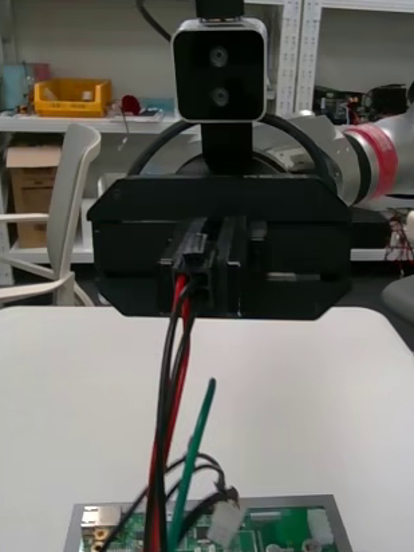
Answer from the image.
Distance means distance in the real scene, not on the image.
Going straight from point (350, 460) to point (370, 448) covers 1.5 inches.
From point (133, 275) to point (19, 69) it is 103.2 inches.
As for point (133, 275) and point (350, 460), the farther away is point (350, 460).
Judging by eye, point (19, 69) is 99.1 inches from the camera.
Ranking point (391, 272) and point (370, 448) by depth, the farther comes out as point (391, 272).
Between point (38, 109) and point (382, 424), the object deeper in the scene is point (38, 109).
